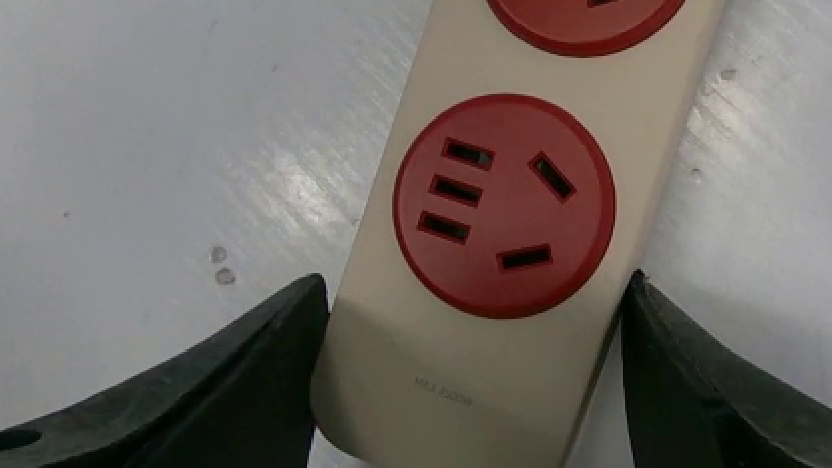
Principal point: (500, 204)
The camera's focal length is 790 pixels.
position of the beige power strip wrt camera, x right, y down, z forward, units metres?
=> (-0.007, 0.031, 0.127)
